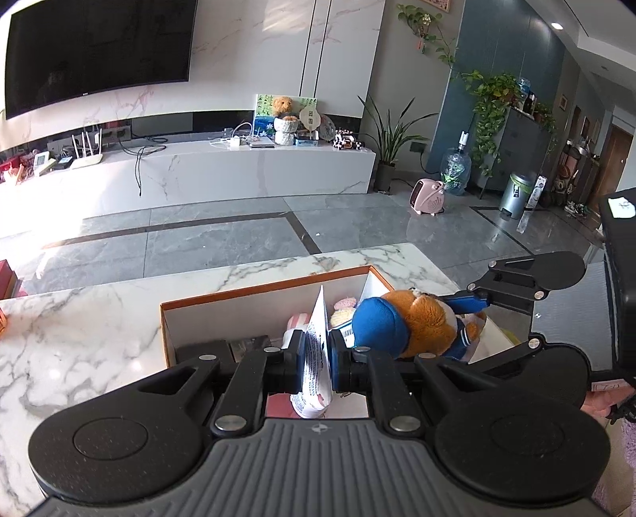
What's the z-distance of the spot at pixel column 260, row 413 from the camera?
Answer:
0.07 m
hey which is further back, the spot at pixel column 429, row 182 or the spot at pixel column 547, row 100
Answer:
The spot at pixel column 547, row 100
Checking: how far is the spot at pixel column 481, row 204 from my camera right now?
Answer:
2.42 m
Please report the distance between the lens and the spot at pixel column 216, row 335.
Answer:
0.37 m
I want to know how far the spot at pixel column 235, row 315 is from the camera.
Answer:
0.37 m
